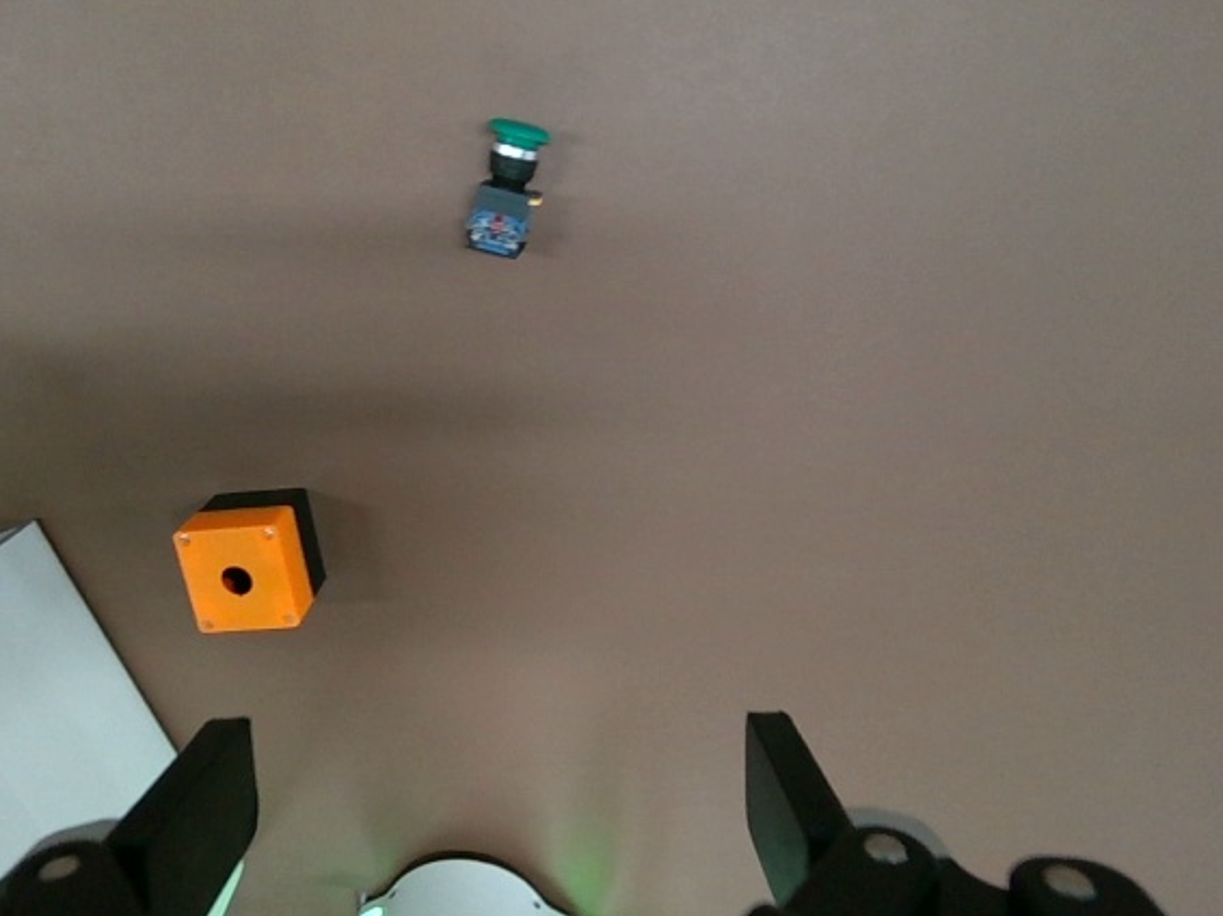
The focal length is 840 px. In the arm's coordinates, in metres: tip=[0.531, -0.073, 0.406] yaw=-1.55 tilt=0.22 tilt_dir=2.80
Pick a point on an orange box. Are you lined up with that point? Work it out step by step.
Orange box: pixel (251, 577)
Spot straight below the gripper: (581, 318)
Error right in the picture ≈ -0.221 m
Error up in the picture ≈ -0.167 m
Picture right, in the arm's axes = (cos(yaw), sin(yaw)) = (cos(-1.55), sin(-1.55)) = (0.021, -1.000)
Picture up, in the arm's axes = (-sin(yaw), cos(yaw)) = (1.000, 0.021)
Move = error right · picture right + error up · picture up = -0.221 · (0.021, -1.000) + (-0.167) · (1.000, 0.021) = (-0.172, 0.217) m
New position = tip + move = (0.531, -0.073) + (-0.172, 0.217) = (0.359, 0.144) m
Length of the move = √((-0.172)² + 0.217²) = 0.277 m
Lined up (within 0.02 m)? 0.277 ≥ 0.02, so no
